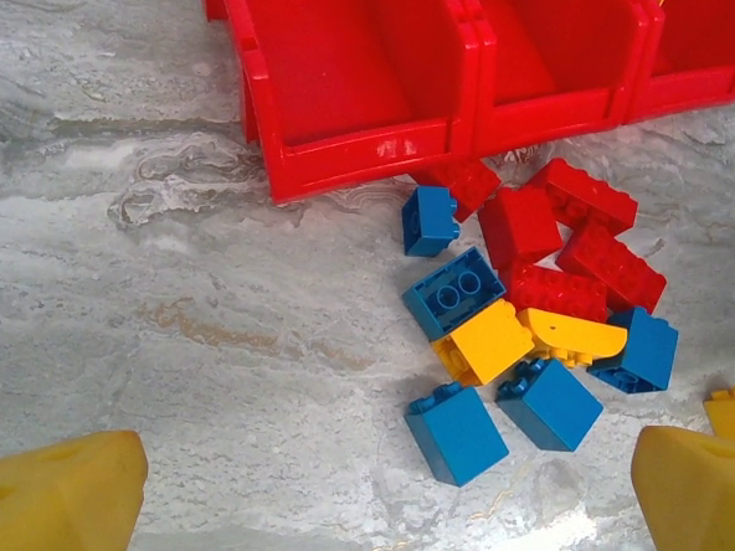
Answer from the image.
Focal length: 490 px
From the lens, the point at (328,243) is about 284 millimetres away.
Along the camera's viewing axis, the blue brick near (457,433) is 236 millimetres out.
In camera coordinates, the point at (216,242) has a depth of 270 millimetres.
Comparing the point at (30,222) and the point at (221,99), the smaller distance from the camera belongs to the point at (30,222).
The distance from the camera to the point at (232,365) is 253 millimetres.
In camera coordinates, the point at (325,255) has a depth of 282 millimetres.
